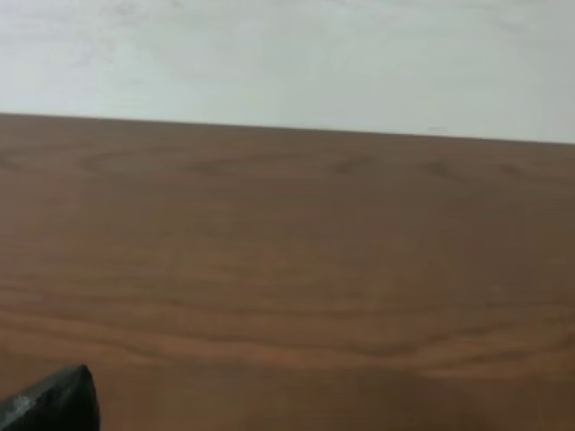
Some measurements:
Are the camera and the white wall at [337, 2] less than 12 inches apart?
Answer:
No
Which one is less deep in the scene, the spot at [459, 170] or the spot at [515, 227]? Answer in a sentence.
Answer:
For the spot at [459, 170] versus the spot at [515, 227], closer to the camera is the spot at [515, 227].
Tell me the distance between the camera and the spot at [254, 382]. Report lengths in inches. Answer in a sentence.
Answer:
The spot at [254, 382] has a depth from the camera of 12.8 inches.
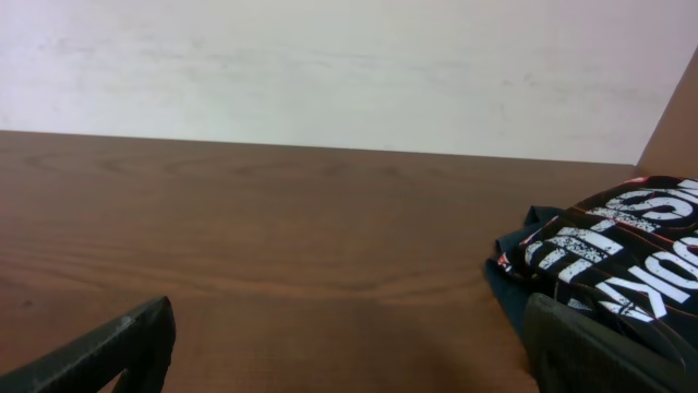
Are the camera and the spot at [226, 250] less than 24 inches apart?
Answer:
Yes
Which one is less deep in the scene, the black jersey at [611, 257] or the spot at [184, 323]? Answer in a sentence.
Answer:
For the black jersey at [611, 257] versus the spot at [184, 323], closer to the camera is the black jersey at [611, 257].
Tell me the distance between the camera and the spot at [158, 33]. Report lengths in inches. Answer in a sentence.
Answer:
The spot at [158, 33] has a depth from the camera of 21.2 inches.
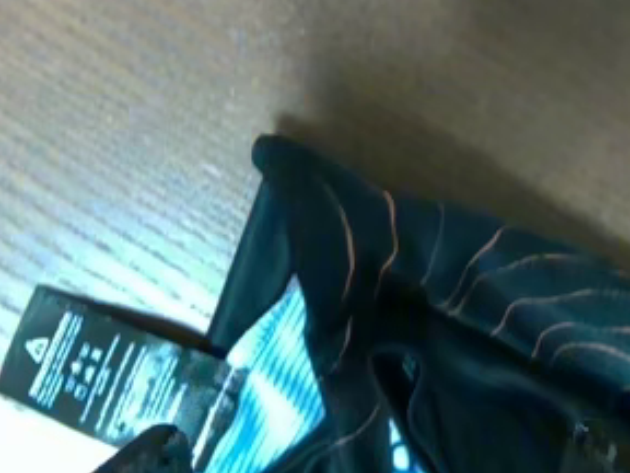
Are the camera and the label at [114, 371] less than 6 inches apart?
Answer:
No
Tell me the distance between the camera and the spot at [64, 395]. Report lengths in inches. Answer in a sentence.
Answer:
The spot at [64, 395] has a depth from the camera of 7.5 inches.
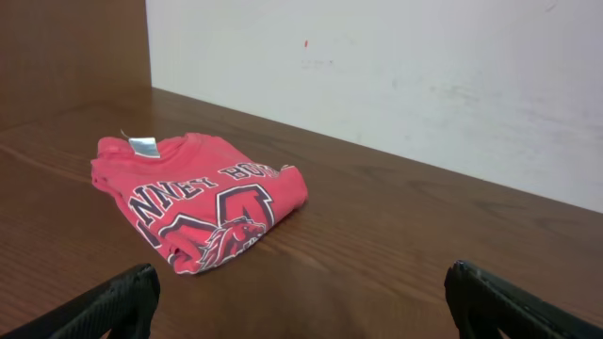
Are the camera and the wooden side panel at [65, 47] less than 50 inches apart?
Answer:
Yes
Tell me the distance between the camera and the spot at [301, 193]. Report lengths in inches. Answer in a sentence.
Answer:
The spot at [301, 193] has a depth from the camera of 16.0 inches.
